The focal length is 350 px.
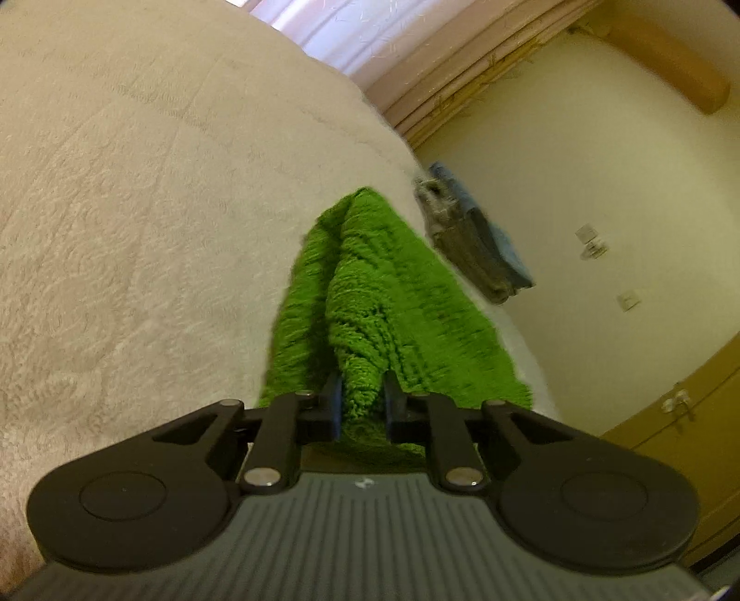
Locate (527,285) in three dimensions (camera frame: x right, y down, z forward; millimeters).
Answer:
(394, -49, 800)

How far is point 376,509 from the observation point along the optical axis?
0.181ft

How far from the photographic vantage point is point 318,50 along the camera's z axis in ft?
4.353

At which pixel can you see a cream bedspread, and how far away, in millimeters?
[138,208], 171 millimeters

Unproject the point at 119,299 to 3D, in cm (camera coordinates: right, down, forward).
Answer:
(-11.6, -0.3, 13.4)

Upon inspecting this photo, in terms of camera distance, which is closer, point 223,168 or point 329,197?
point 223,168

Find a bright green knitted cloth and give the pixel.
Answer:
[370,296]

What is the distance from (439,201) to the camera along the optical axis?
74.8 centimetres

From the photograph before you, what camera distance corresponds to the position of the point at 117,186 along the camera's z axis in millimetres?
163

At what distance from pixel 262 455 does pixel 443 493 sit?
0.040m

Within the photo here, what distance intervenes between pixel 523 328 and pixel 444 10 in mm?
1653

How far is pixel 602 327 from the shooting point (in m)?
1.303

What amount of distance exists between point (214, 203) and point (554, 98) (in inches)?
80.34

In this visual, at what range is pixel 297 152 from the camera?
16.71 inches

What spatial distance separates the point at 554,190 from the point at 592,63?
96.2 cm

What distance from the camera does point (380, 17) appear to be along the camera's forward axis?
4.110 feet

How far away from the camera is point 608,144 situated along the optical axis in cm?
133.8

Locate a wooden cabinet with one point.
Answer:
(680, 416)

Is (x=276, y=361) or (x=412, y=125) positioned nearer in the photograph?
(x=276, y=361)

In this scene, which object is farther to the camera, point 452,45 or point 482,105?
point 482,105
